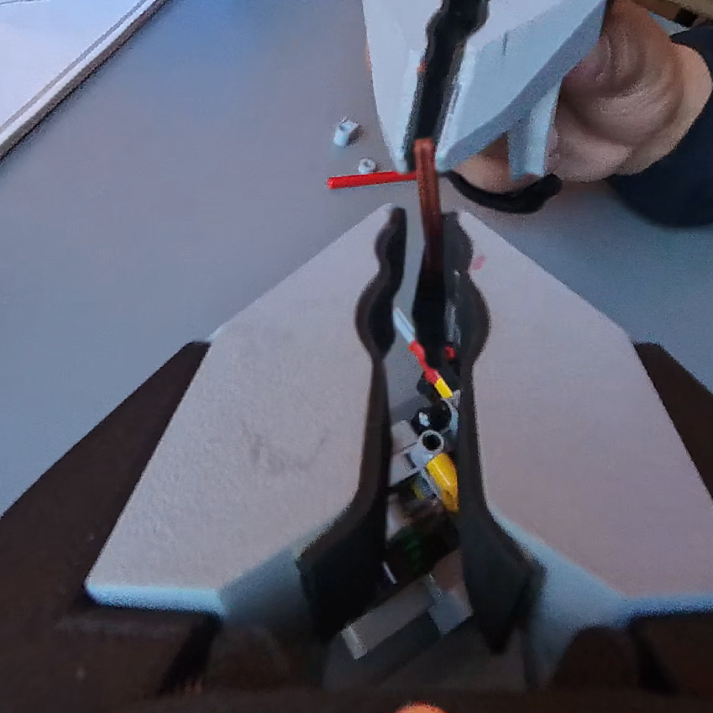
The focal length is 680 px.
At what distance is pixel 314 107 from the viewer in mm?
320

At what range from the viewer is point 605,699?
0.178ft

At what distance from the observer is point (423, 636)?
20.1 cm

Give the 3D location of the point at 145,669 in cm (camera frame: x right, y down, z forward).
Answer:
(-1.7, 2.6, 6.4)

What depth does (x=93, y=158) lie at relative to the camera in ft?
0.88

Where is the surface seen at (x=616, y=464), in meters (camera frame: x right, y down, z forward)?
(0.030, 0.012, 0.076)

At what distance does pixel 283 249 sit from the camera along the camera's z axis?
26.7 centimetres

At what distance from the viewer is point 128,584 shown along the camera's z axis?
7.0 cm

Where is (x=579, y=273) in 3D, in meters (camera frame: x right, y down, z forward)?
(0.104, -0.039, 0.300)

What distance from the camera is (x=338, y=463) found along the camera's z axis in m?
0.08

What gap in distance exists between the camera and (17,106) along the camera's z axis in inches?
10.57

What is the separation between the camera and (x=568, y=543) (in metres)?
0.07
